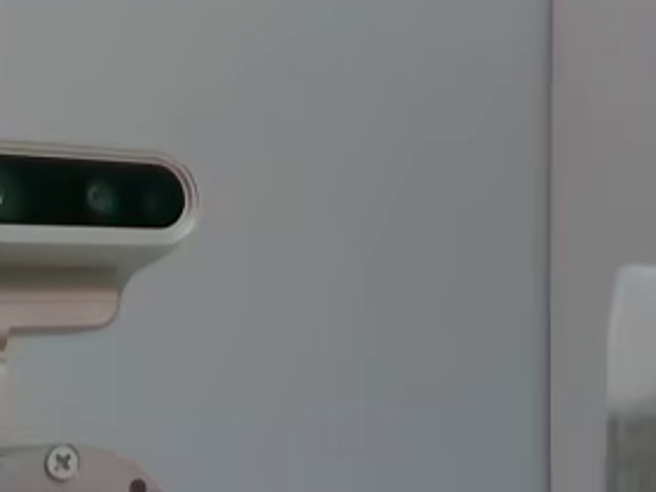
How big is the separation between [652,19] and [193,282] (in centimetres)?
30.7

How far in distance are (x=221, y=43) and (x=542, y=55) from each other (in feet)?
0.71

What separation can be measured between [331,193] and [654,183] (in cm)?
19.7

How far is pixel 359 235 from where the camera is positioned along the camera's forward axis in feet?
2.92

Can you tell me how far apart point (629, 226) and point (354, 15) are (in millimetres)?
213

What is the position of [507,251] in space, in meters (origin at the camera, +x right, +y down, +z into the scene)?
(0.117, 0.004, 0.922)

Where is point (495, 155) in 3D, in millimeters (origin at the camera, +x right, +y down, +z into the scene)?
(108, -58, 919)

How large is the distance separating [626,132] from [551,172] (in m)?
0.09

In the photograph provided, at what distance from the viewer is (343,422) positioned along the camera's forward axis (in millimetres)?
886

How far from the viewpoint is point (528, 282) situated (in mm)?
927

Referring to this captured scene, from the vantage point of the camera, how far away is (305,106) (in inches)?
34.45

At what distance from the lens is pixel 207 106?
0.85 m

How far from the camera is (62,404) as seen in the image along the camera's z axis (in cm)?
82.7

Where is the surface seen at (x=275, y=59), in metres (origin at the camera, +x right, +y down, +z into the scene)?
(-0.032, -0.114, 0.868)

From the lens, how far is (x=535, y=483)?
3.044 ft

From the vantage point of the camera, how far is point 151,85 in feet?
2.76

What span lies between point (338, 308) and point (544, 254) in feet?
0.48

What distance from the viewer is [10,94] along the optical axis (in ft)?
2.66
